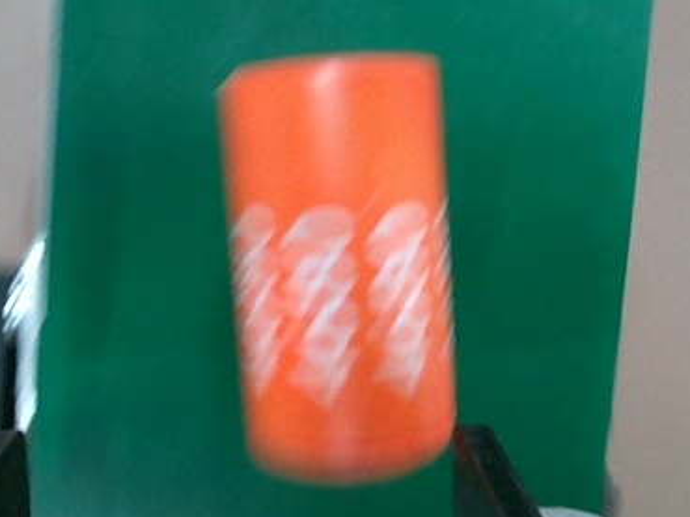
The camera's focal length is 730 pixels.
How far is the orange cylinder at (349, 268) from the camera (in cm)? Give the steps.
True span ≈ 4.6 cm
Edge pixels: (234, 277), (448, 262)
Span in pixels = √((448 - 234)² + (277 - 262)²) = 215 px
Distance from the camera = focal length · true span / span in pixels = 730 · 4.6 / 215 = 15.6 cm
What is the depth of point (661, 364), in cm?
26.6
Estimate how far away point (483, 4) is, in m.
0.177
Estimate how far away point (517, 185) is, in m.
0.180
